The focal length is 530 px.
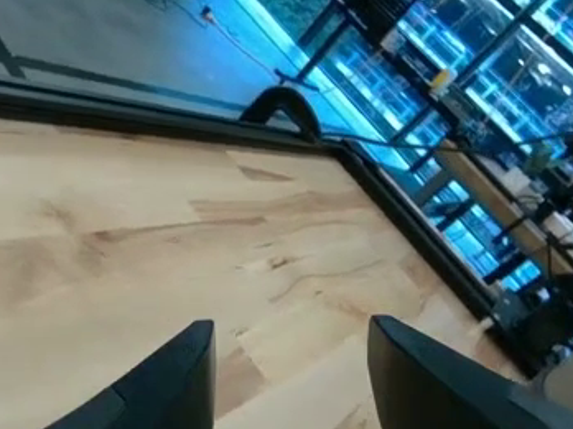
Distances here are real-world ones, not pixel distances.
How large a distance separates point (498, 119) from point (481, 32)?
59.6 centimetres

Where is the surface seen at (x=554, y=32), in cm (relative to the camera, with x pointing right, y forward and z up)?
(174.3, 372.2, 119.3)

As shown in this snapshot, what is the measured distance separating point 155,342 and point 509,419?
248 millimetres

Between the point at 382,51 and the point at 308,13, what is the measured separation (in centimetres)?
71.1

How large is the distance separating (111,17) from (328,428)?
3070 millimetres

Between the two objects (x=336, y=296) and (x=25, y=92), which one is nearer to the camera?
(x=25, y=92)

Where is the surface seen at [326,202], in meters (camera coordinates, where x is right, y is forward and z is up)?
(0.046, 0.645, 0.013)

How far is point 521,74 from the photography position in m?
3.744

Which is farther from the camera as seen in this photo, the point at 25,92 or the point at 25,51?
the point at 25,51

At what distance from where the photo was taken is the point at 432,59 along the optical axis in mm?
3782

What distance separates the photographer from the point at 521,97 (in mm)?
3752

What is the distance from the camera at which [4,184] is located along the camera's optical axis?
0.289 meters

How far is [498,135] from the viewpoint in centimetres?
367.3

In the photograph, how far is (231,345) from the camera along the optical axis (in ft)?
1.089

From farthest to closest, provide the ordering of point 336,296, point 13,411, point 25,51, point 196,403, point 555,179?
1. point 555,179
2. point 25,51
3. point 336,296
4. point 13,411
5. point 196,403

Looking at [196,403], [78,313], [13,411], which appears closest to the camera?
[196,403]

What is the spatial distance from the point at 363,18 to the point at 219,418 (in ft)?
12.982

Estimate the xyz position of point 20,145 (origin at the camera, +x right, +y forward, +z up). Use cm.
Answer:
(-16.7, 32.4, 4.4)

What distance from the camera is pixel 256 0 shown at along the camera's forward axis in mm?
4366

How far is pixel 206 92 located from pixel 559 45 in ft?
7.702

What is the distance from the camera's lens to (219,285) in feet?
1.212

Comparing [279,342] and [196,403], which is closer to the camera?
[196,403]

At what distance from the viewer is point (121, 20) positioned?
3.021 meters
